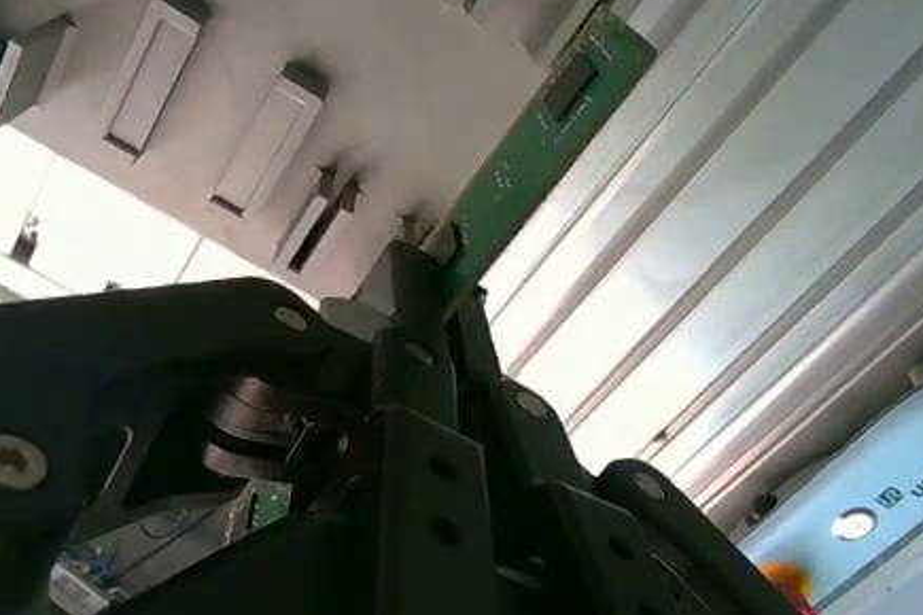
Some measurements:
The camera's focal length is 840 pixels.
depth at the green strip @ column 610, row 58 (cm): 13.7
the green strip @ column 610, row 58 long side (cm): 5.2
